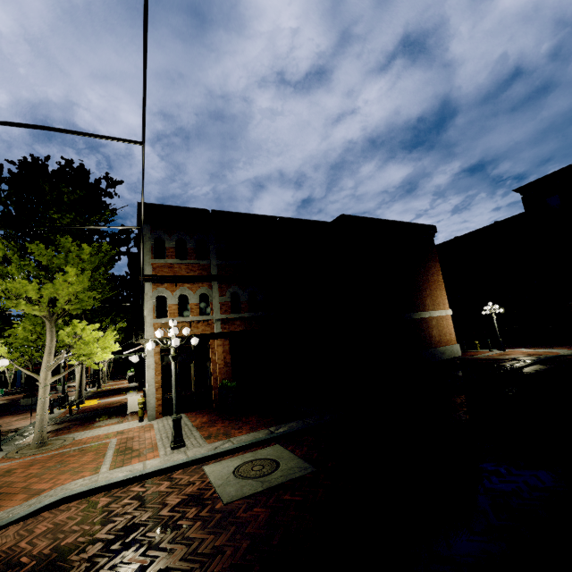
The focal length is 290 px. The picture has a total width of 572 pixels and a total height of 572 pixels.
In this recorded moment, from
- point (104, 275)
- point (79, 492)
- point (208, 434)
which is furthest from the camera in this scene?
point (104, 275)

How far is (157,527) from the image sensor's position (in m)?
4.79

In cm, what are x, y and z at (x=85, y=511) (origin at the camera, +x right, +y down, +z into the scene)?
(-391, 440, 557)

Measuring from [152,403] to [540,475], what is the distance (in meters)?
12.4

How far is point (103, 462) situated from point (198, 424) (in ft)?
10.8

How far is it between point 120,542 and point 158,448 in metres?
4.09

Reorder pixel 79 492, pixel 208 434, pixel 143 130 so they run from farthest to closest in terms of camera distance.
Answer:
1. pixel 208 434
2. pixel 79 492
3. pixel 143 130

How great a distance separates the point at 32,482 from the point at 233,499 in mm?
5601

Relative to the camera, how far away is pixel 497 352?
20.8 metres

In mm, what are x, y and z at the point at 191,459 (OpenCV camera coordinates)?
(-2366, 4362, 7176)

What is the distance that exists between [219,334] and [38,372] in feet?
174

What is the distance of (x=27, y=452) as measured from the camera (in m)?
9.41

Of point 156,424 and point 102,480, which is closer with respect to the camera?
point 102,480

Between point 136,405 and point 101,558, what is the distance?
11326mm

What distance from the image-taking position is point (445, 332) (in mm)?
21594

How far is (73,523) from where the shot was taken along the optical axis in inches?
205

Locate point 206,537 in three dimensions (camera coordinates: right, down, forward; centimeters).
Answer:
(-122, 387, 439)

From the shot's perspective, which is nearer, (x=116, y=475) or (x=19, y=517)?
(x=19, y=517)

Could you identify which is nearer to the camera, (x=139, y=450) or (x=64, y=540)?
(x=64, y=540)

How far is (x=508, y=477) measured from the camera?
16.6 feet

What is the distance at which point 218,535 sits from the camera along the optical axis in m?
4.41

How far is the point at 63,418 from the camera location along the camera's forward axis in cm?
1466

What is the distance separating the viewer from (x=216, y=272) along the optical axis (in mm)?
14477
